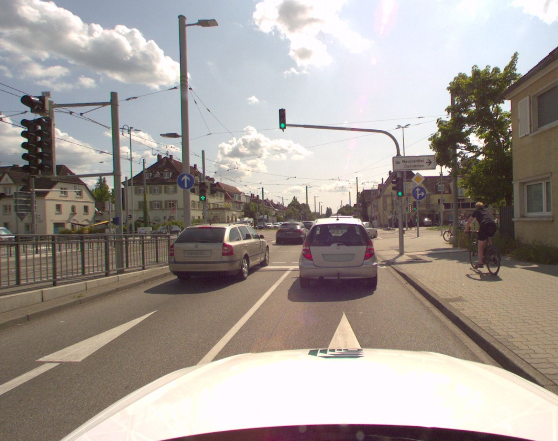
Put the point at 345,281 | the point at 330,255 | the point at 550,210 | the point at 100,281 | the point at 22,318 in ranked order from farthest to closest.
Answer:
1. the point at 550,210
2. the point at 100,281
3. the point at 345,281
4. the point at 330,255
5. the point at 22,318

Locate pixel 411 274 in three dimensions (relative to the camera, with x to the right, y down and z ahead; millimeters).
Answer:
(3370, 1340, 7963)

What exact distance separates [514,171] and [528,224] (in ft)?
6.88

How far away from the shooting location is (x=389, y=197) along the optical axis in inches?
2499

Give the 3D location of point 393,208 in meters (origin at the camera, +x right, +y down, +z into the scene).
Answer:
(20.91, -2.13, 57.22)

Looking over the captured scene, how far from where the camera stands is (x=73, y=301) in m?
6.65

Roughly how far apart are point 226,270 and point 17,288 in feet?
11.8

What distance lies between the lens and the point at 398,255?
13186mm

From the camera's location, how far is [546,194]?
10.0 meters

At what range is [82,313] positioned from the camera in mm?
6172

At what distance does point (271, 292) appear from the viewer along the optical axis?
7.19m

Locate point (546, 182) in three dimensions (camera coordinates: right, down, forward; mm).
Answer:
(9133, -1295, 10049)

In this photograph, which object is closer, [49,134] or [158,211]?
[49,134]

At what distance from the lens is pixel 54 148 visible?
30.3 feet

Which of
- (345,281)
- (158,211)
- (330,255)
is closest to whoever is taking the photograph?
(330,255)

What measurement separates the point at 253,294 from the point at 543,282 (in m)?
5.82

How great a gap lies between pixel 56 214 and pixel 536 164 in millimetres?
71917

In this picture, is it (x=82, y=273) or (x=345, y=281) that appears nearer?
(x=345, y=281)

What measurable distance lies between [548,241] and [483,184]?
519 cm

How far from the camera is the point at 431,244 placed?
1680 centimetres

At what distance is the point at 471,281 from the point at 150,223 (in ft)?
237

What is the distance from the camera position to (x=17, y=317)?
5648 mm

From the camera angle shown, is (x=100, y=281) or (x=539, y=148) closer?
(x=100, y=281)
